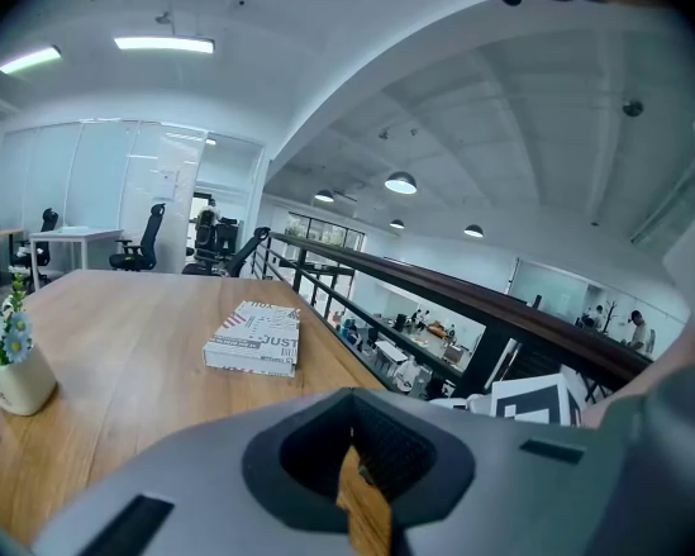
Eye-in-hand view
The estimated depth of the surface at x=490, y=148 from the camera is 8 feet.
The surface at x=419, y=218 appears at a camera distance of 20 feet.
The camera is separated from the surface at x=357, y=227 by 21 feet.
The surface at x=299, y=171 and the surface at x=334, y=375 sit about 20 feet from each other.
